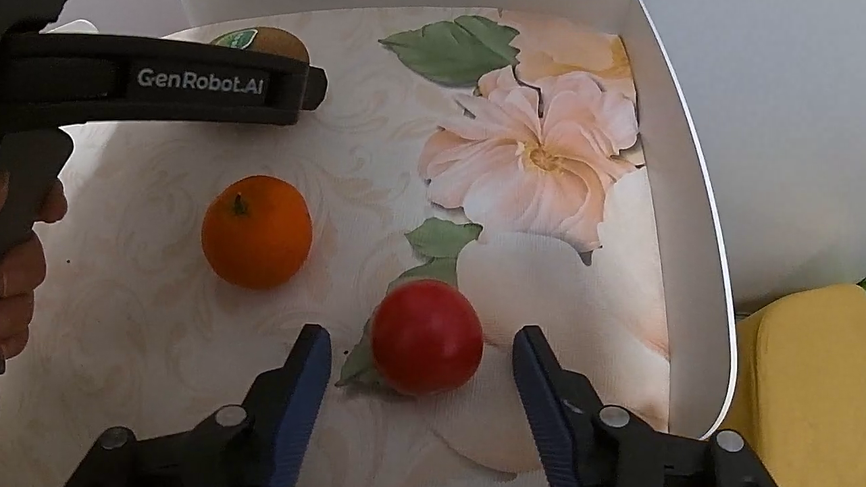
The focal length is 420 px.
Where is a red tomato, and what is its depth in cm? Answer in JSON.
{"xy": [426, 329], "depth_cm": 10.3}
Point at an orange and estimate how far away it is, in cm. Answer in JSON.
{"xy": [257, 225], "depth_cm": 12.0}
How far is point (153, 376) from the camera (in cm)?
12.2
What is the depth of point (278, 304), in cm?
13.5
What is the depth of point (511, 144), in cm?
16.2
